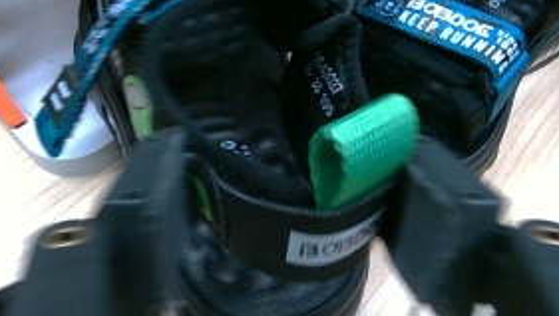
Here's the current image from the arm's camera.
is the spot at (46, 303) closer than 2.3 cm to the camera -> No
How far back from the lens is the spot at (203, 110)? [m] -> 0.112 m
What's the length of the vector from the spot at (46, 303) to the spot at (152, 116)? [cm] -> 4.8 cm
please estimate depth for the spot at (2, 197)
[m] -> 0.158 m
